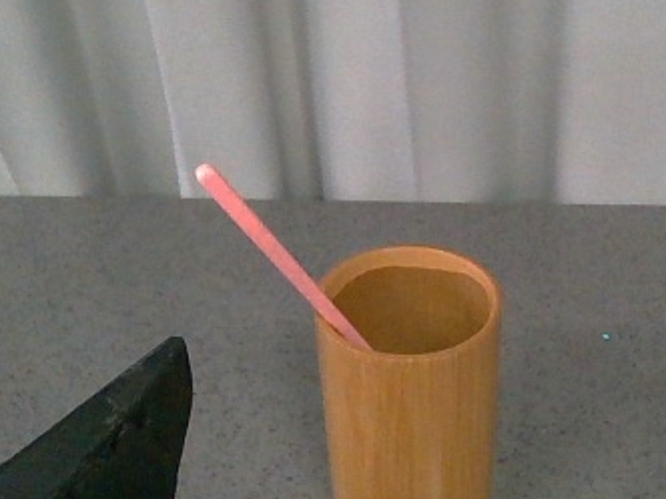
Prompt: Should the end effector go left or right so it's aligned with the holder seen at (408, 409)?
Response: From the hand's current position, the holder is to the left.

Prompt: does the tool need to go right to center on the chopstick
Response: no

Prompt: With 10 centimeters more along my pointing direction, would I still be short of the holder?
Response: yes

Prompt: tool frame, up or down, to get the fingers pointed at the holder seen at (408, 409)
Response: In the gripper frame, the vertical direction toward the holder seen at (408, 409) is down.

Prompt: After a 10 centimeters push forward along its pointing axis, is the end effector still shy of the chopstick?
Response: yes

